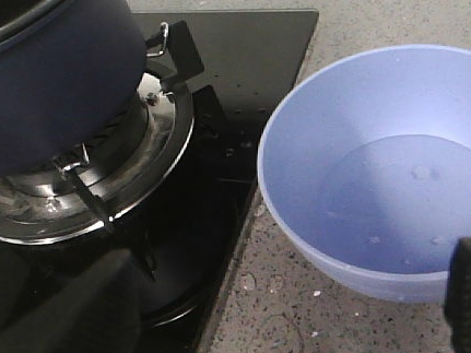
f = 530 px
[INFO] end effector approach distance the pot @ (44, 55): 0.174 m
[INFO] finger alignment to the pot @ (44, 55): left: 0.125 m, up: 0.014 m
